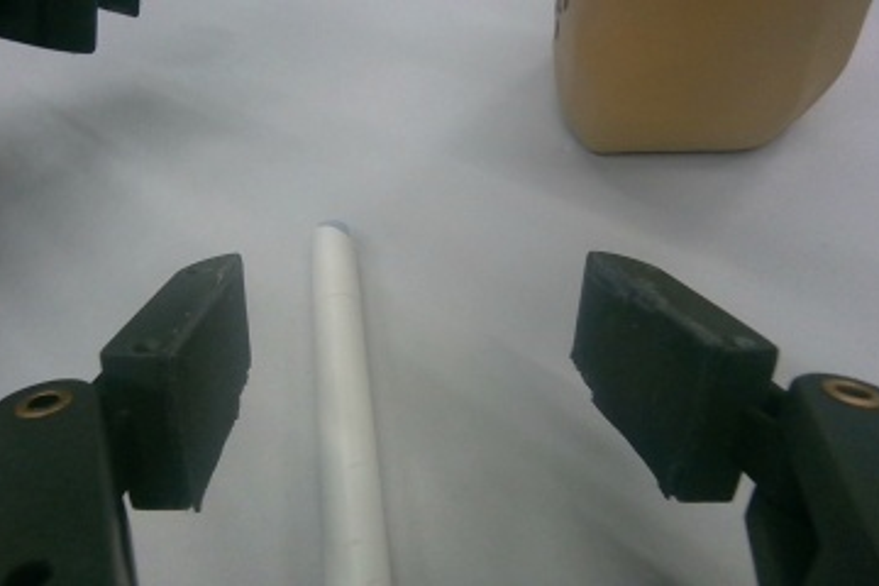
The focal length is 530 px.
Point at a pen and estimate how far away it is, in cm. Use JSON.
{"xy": [347, 404], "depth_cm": 12.2}
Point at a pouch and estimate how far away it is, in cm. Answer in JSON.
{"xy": [701, 74], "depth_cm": 12.3}
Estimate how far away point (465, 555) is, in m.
0.104
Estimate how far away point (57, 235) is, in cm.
19.2
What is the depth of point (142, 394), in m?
0.068
